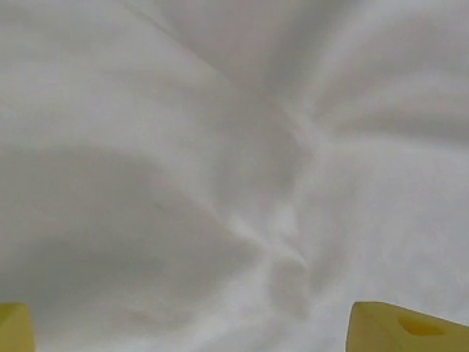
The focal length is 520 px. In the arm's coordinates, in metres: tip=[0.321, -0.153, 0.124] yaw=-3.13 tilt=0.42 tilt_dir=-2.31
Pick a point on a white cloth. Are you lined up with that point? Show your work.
White cloth: pixel (189, 86)
Where the gripper would land: (105, 187)
Error right in the picture ≈ 0.033 m
Error up in the picture ≈ 0.039 m
Picture right, in the arm's axes = (cos(yaw), sin(yaw)) = (cos(-3.13), sin(-3.13)) = (-1.000, -0.012)
Picture up, in the arm's axes = (-sin(yaw), cos(yaw)) = (0.012, -1.000)
Move = error right · picture right + error up · picture up = 0.033 · (-1.000, -0.012) + 0.039 · (0.012, -1.000) = (-0.033, -0.039) m
Target = tip + move = (0.321, -0.153) + (-0.033, -0.039) = (0.288, -0.192) m
Distance to move = √((-0.033)² + (-0.039)²) = 0.051 m
Lined up (within 0.02 m)? 0.051 ≥ 0.02, so no
